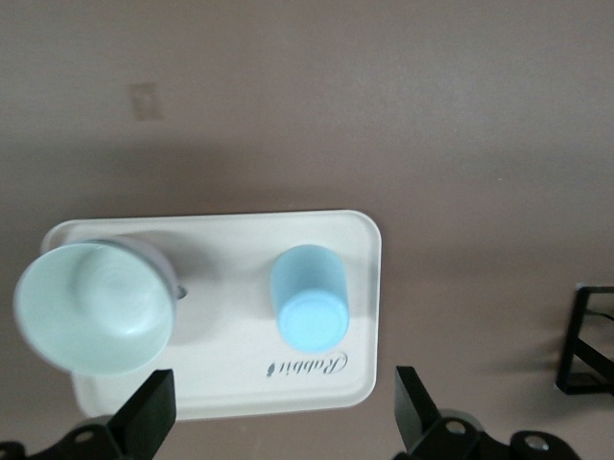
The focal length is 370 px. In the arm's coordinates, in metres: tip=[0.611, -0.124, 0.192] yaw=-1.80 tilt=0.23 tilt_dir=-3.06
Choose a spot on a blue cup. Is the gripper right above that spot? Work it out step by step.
Blue cup: at (308, 273)
Spot straight below the gripper: (283, 236)
Offset right in the picture ≈ 0.020 m
Offset up in the picture ≈ -0.015 m
Picture right, in the arm's axes = (cos(yaw), sin(yaw)) = (cos(-1.80), sin(-1.80)) = (-0.227, -0.974)
Picture up, in the arm's axes = (-sin(yaw), cos(yaw)) = (0.974, -0.227)
Move = offset right × picture right + offset up × picture up = 0.020 × (-0.227, -0.974) + (-0.015) × (0.974, -0.227) = (-0.019, -0.016) m
New position = tip + move = (0.611, -0.124) + (-0.019, -0.016) = (0.592, -0.140) m
Length of the move = √((-0.019)² + (-0.016)²) = 0.025 m
Lined up (within 0.02 m)? 0.025 ≥ 0.02, so no
